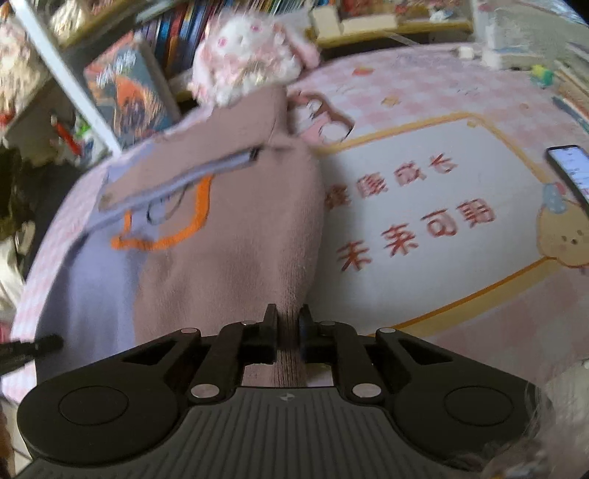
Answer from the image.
Depth to the printed mat at 442,206, please. Answer in cm.
Answer: 19.0 cm.
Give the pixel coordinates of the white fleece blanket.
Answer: I can't tell, because I don't see any white fleece blanket.
What's the camera depth reading for pixel 385,426 (cm)?
Answer: 4.3 cm.
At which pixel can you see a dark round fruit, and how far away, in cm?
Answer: I can't tell, because I don't see any dark round fruit.
So how far is pixel 173,271 from pixel 289,193 (cm)?
Answer: 11.0 cm.
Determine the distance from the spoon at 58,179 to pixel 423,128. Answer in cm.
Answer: I don't see the spoon anywhere in the frame.
